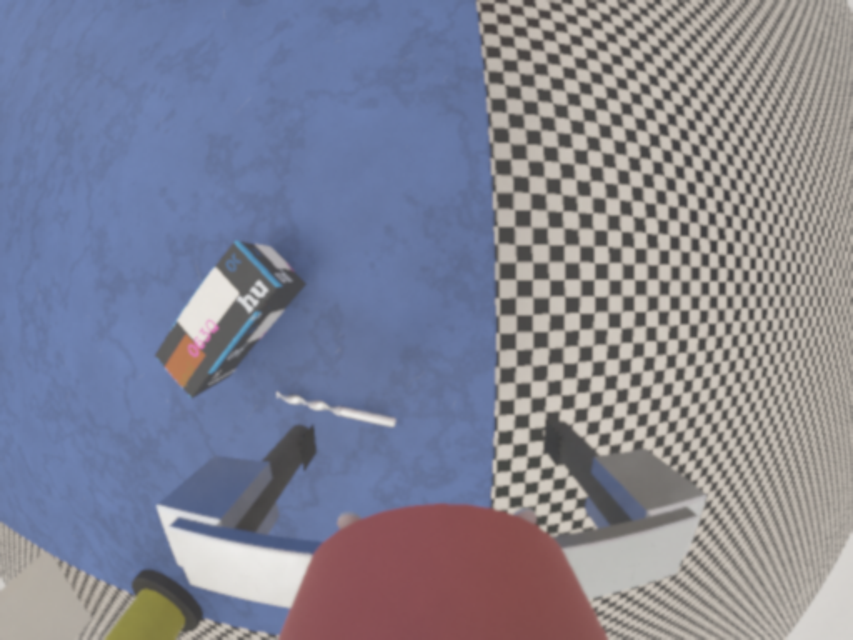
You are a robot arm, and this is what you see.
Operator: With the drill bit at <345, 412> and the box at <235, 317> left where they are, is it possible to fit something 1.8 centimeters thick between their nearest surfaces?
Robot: Yes.
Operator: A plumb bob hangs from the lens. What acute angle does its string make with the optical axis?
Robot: 7°.
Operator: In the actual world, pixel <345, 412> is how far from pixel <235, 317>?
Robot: 9.6 centimeters.
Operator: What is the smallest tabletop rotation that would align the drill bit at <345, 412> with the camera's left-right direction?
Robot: 12°.
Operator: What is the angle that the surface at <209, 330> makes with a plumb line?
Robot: 90°.
